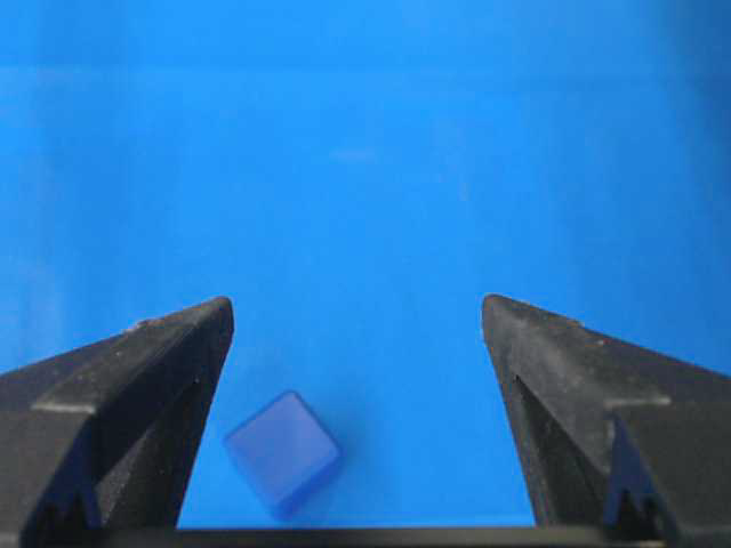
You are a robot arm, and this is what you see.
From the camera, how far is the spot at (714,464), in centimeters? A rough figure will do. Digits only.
8
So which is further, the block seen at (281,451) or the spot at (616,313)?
spot at (616,313)
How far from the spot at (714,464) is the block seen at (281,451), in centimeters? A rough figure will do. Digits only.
27
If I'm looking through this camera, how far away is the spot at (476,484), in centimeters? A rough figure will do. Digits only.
36
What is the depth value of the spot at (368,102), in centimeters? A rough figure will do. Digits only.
46
